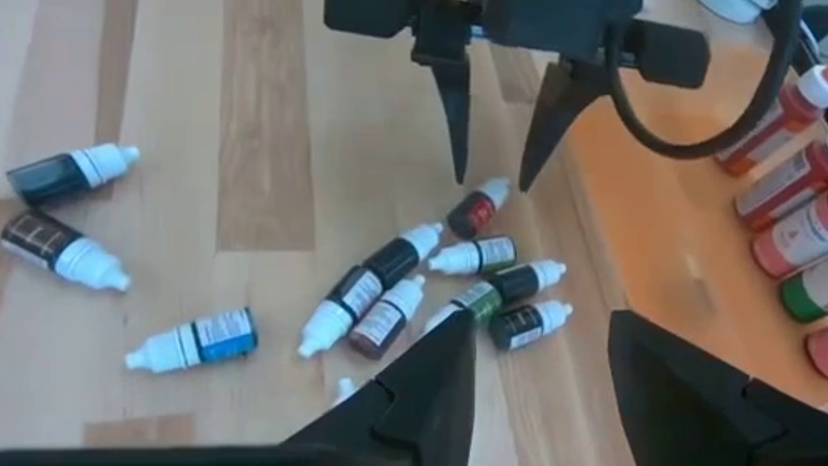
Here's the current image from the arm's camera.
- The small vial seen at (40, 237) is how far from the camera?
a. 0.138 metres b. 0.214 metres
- b
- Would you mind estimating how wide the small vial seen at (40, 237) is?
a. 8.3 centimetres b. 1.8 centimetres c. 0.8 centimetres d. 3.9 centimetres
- b
